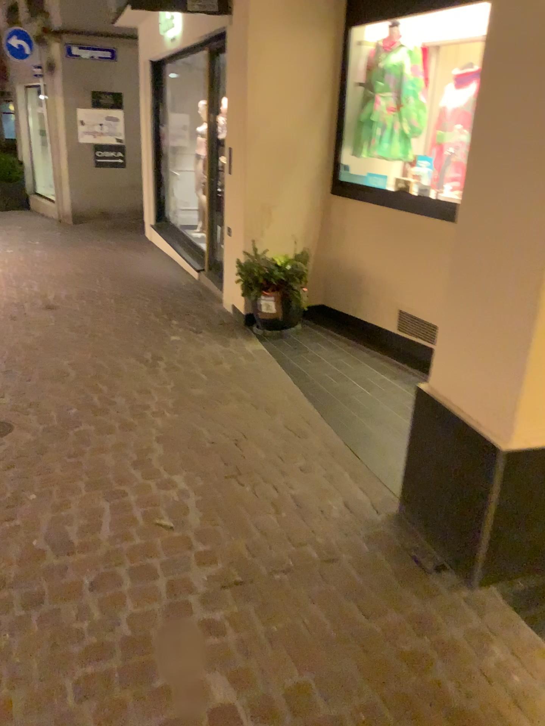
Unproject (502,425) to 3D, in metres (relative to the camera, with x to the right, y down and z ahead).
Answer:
(0.68, 0.21, 1.77)

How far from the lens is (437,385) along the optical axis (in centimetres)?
204

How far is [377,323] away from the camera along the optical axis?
442cm

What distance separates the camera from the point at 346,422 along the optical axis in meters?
3.12

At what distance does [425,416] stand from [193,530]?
94cm

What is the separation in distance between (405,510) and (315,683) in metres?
0.85

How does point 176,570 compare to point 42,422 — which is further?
point 42,422

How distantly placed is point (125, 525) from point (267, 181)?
9.98 ft

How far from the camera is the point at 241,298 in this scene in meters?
4.66

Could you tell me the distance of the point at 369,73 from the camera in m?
4.20

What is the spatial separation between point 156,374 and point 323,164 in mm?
2121

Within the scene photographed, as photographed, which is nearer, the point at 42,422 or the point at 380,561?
the point at 380,561

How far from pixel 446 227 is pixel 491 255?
201cm

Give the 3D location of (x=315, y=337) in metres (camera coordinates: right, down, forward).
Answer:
(0.33, -0.13, 4.52)

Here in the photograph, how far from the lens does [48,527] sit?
7.37 feet

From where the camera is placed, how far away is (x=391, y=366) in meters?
3.92

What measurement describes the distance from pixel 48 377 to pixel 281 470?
183cm

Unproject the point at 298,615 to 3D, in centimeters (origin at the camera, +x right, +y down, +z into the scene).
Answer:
(8, 79, 181)

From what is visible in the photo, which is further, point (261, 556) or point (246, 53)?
point (246, 53)

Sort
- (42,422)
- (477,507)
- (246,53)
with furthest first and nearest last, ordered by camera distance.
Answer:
(246,53) → (42,422) → (477,507)

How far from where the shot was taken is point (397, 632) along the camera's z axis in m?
1.74

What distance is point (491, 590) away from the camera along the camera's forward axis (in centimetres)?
189

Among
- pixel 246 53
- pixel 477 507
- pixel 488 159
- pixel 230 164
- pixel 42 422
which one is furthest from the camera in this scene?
pixel 230 164
